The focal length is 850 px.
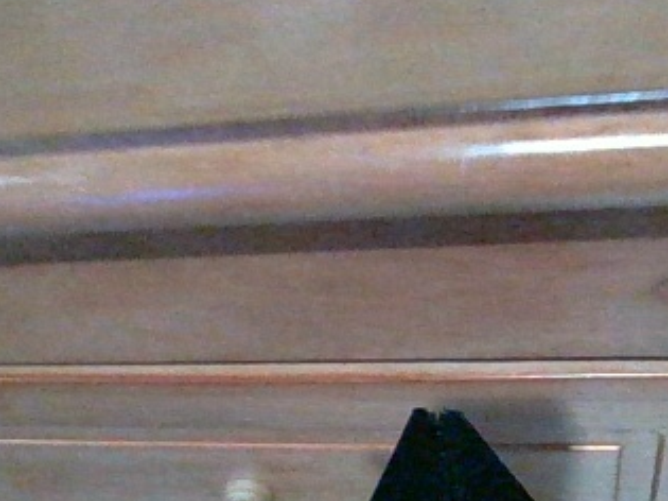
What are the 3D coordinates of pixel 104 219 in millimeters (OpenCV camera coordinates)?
(-49, -6, 181)

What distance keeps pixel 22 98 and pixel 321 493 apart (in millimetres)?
173

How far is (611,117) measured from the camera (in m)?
0.15

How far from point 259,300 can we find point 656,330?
102mm

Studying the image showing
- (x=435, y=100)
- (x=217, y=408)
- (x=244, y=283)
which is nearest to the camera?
(x=435, y=100)

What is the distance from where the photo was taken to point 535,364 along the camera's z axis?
9.09 inches

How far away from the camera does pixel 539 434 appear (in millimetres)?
253

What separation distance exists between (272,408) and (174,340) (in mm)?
40

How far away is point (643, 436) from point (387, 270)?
0.340 feet

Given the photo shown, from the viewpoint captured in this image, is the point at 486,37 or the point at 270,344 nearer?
the point at 486,37

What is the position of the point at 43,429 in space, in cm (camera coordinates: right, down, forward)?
(-10.0, 6.2, 29.3)

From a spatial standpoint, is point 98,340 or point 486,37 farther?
point 98,340

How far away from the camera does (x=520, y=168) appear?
15.7cm

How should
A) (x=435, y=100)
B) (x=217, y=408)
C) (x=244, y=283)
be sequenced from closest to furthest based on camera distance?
(x=435, y=100) < (x=244, y=283) < (x=217, y=408)

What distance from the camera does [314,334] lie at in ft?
0.76

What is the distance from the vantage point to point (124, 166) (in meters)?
0.17

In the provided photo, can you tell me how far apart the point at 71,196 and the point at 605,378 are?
5.77 inches

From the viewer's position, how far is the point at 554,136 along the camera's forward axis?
0.15 meters

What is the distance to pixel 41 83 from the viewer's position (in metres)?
0.20

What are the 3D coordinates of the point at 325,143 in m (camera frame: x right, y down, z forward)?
(-0.002, -0.021, 0.164)

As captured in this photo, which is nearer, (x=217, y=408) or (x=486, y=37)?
(x=486, y=37)

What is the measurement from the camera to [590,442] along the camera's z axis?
0.831 feet

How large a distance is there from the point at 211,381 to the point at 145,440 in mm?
50
